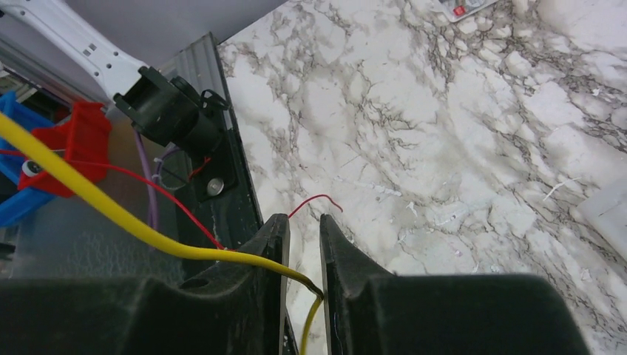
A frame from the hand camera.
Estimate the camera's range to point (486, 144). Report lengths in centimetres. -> approximately 35.2 centimetres
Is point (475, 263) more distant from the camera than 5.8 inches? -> yes
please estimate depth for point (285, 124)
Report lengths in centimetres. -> approximately 48.0 centimetres
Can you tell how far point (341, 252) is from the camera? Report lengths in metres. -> approximately 0.095 metres
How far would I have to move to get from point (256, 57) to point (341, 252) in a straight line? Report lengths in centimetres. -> approximately 55.1 centimetres
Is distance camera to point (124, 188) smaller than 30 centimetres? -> no
